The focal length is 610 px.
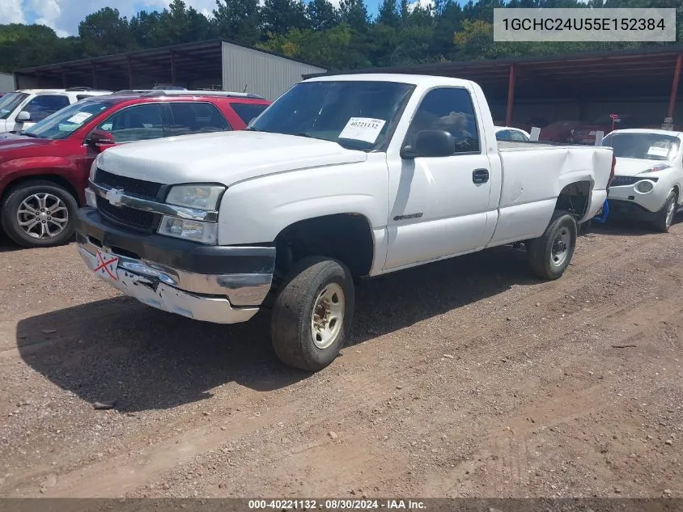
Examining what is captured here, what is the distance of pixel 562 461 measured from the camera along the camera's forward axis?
340 cm

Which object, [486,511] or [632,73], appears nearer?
[486,511]

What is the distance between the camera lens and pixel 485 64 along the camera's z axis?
2168cm

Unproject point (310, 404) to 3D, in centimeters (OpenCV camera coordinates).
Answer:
(-20, 94, 389)

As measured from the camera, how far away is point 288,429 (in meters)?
3.58

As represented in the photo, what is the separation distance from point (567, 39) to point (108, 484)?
49700 millimetres

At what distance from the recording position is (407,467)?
3266 mm

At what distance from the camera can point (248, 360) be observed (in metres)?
4.46

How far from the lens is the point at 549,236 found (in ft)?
21.8

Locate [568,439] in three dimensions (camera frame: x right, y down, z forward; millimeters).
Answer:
(1340, 1084, 3628)

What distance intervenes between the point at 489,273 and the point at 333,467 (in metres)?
4.36

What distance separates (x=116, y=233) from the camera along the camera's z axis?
4011mm

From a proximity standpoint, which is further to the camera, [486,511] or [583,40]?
[583,40]

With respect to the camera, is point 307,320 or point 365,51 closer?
point 307,320

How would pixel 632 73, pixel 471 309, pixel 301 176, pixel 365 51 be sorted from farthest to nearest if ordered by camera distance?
pixel 365 51
pixel 632 73
pixel 471 309
pixel 301 176

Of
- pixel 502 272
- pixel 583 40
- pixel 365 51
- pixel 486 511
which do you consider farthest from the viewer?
pixel 365 51

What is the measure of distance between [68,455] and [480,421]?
236cm

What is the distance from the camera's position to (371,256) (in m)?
4.57

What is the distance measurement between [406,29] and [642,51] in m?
60.2

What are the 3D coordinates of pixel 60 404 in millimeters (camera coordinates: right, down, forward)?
(-1690, 895, 3692)

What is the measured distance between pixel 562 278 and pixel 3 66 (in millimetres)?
79591

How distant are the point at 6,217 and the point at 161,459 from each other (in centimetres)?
498

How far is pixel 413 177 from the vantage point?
4.70 metres
